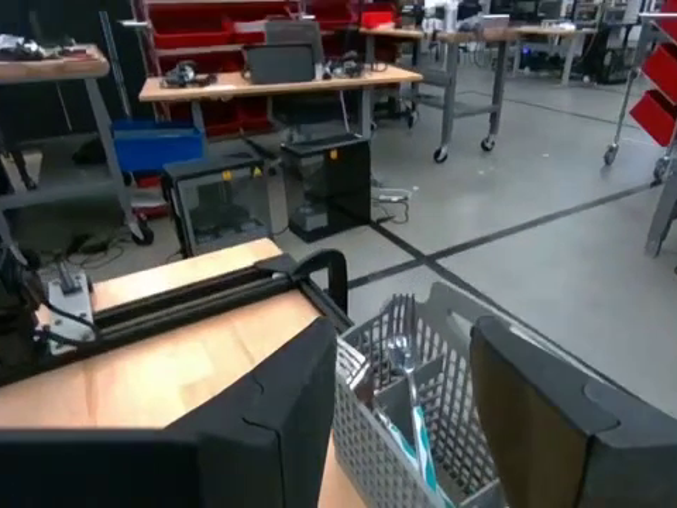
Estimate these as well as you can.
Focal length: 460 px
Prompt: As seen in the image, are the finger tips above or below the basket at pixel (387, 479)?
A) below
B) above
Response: B

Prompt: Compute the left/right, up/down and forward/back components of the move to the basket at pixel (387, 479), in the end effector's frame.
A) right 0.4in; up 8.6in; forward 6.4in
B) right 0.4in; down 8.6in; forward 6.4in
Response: B

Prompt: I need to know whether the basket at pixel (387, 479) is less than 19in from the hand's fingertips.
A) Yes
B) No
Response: A

